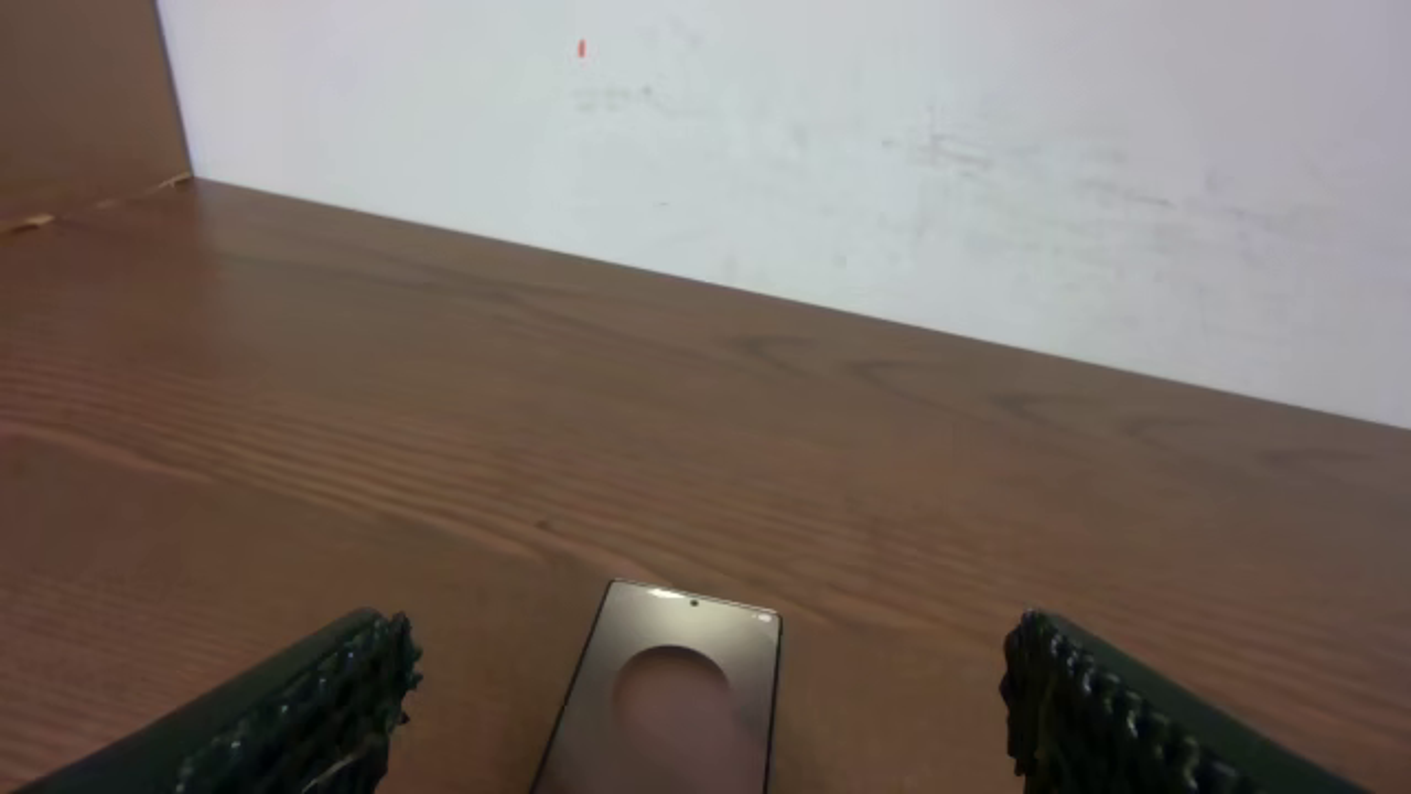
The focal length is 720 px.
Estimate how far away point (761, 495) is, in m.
0.39
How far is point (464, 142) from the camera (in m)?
0.59
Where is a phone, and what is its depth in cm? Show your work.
Pixel: (664, 728)
Edges: (570, 686), (772, 705)
Apparent span = sqrt((772 - 570)**2 + (705 - 686)**2) = 203 px
Real span ~ 7.7 cm
Distance from the camera = focal length * real span / apparent span = 720 * 7.7 / 203 = 27.3 cm
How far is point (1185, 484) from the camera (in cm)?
46.4
